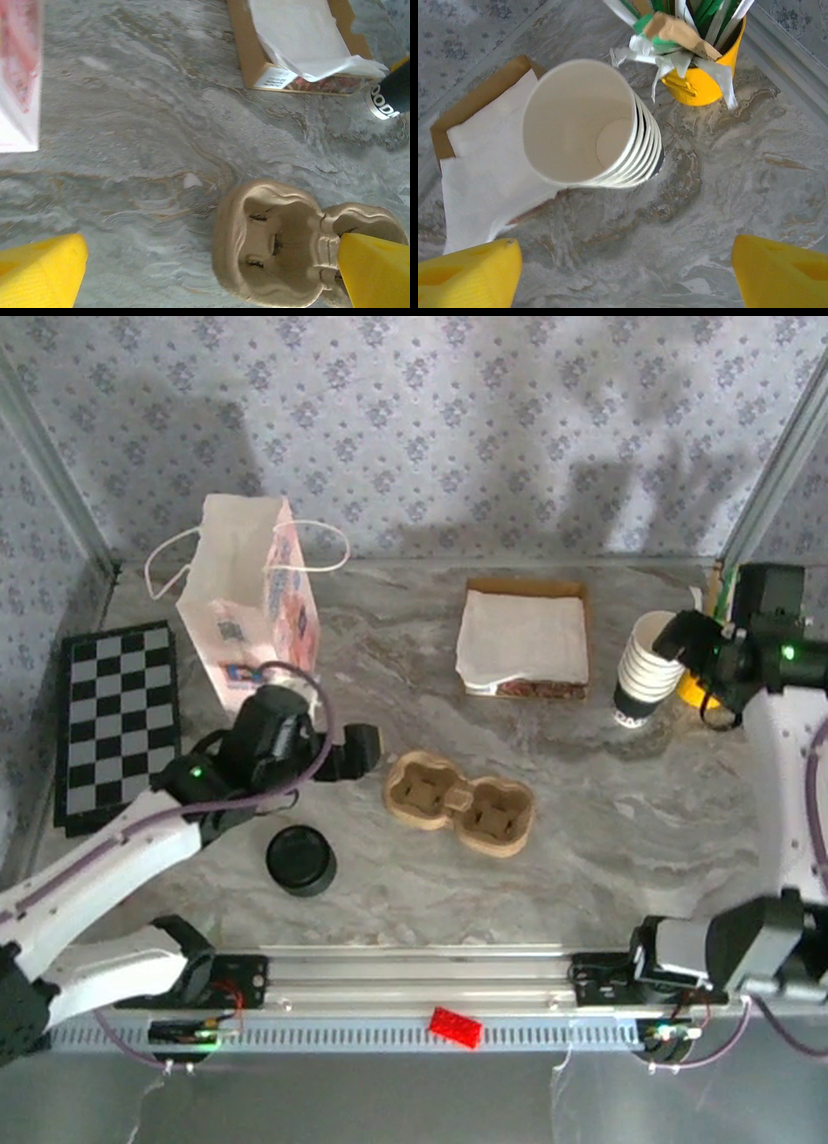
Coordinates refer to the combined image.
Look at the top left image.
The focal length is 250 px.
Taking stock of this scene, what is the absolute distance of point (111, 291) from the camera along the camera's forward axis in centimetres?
22.6

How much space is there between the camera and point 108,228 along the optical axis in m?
0.242

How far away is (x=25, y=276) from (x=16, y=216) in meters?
0.199

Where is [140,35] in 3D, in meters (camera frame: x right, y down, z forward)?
(-0.090, -0.158, 0.331)

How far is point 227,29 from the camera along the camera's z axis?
1.284 feet

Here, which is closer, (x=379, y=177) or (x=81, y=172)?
(x=81, y=172)

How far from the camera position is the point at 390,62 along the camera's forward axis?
0.532m

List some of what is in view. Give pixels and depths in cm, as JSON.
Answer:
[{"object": "carrier", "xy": [282, 253], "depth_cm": 25.7}]

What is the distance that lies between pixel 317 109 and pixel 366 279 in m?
0.366

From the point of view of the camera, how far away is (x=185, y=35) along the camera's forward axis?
35.7 centimetres

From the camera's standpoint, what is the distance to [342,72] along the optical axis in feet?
1.139

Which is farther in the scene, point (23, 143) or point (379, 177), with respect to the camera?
point (379, 177)

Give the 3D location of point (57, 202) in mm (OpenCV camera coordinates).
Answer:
(-141, 46, 234)

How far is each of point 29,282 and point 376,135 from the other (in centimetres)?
50.5

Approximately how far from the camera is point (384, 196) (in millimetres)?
390

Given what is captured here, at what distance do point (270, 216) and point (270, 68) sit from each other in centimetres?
18.2

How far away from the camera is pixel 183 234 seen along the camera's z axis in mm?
265

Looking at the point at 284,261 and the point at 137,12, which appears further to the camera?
the point at 137,12
